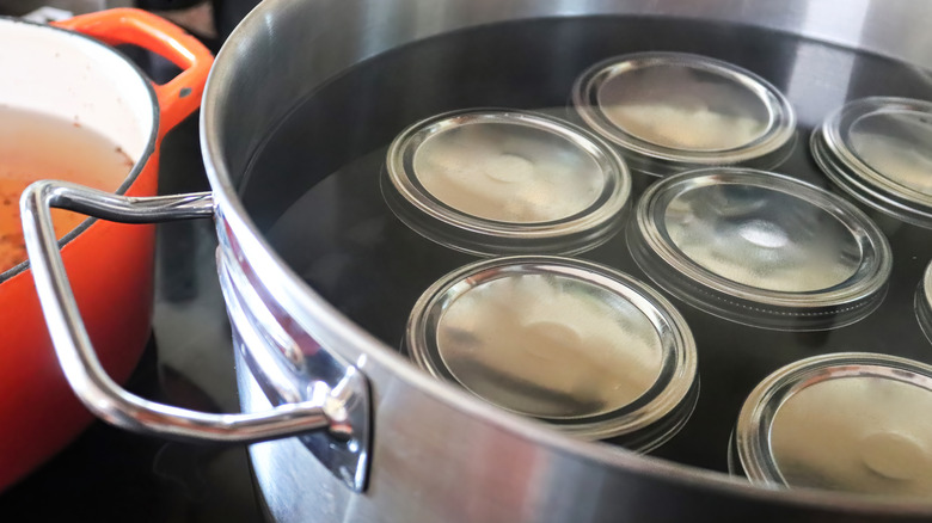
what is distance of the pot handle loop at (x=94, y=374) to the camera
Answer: about 0.316 m
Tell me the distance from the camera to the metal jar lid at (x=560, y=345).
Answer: about 0.400 m
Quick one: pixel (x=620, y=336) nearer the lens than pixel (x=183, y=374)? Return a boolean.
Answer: true
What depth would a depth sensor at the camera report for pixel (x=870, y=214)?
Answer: about 0.460 m
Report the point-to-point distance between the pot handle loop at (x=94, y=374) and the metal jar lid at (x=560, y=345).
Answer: about 0.147 m
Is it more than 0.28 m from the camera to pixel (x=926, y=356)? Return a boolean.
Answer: true
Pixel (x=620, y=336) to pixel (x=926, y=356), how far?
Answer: about 0.099 m
